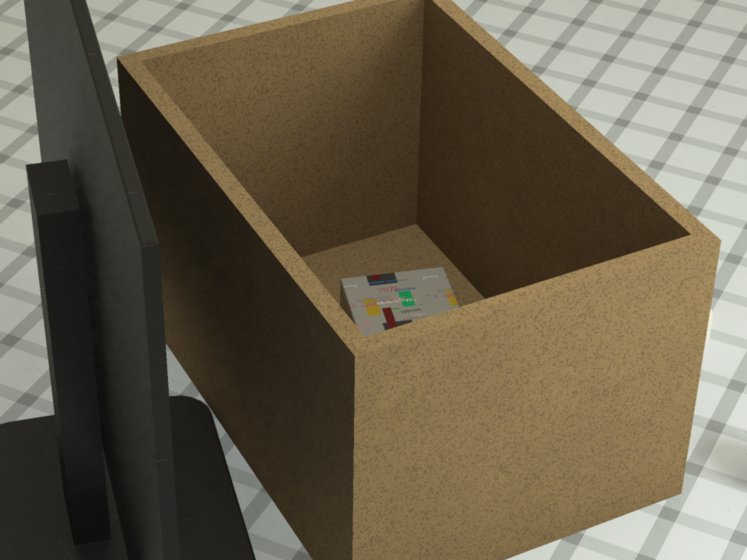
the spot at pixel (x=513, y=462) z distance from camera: 1.21 meters
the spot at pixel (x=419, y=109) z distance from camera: 1.50 meters
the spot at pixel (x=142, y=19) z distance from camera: 1.85 meters
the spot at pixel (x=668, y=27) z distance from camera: 1.85 meters
